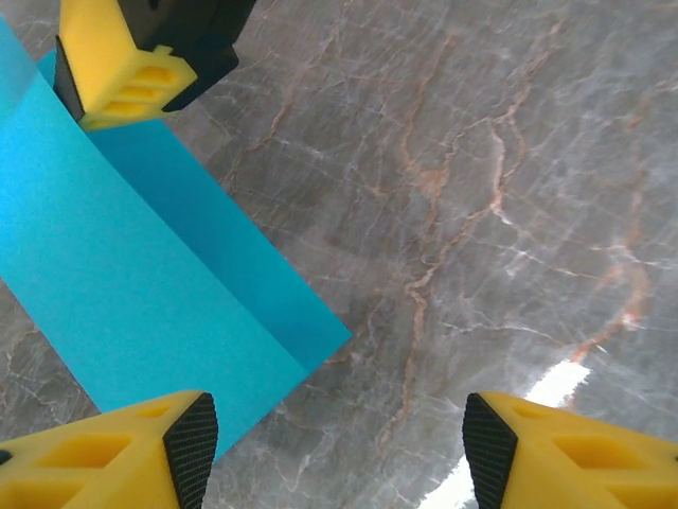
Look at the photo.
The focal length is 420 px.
In this picture, how far from the camera is the spot at column 593, row 19? -> The depth is 7.1 in.
In terms of distance from the camera, by what margin does the spot at column 605, row 301 exceed the spot at column 493, row 401? -> 3.1 in, approximately.
which is deeper the spot at column 126, row 444 or the spot at column 552, row 94 -> the spot at column 552, row 94
Find the depth of the spot at column 466, row 269. -> It's 6.5 in away.
What's the z-distance of the spot at column 241, row 227 from the camera? -> Depth: 6.8 in.
